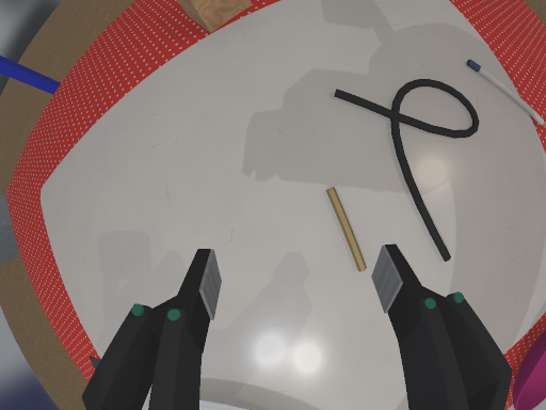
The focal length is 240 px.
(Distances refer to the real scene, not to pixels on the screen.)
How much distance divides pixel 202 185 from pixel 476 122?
244 millimetres

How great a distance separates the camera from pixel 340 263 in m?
0.171

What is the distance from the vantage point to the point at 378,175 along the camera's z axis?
0.167 m

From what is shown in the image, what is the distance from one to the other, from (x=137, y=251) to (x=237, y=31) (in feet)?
0.750

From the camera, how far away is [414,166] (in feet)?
0.534

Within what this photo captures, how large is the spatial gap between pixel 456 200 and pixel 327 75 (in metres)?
0.148

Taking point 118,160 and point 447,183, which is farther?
point 118,160

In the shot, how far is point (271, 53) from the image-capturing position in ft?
0.590

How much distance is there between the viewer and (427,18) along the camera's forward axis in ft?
0.515

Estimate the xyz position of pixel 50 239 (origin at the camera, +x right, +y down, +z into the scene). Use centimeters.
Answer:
(-30.0, 4.7, 22.2)

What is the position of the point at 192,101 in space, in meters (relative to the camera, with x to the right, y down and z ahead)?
(-0.071, -0.091, 0.190)

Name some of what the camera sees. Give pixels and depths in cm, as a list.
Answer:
- pen (506, 91): 13.9 cm

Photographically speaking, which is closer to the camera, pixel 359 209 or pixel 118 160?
pixel 359 209

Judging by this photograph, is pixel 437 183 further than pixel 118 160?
No

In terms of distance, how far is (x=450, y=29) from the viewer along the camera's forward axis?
0.153 m

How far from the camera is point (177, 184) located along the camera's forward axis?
0.191m

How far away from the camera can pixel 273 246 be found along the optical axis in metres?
0.178

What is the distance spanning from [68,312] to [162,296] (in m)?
0.190
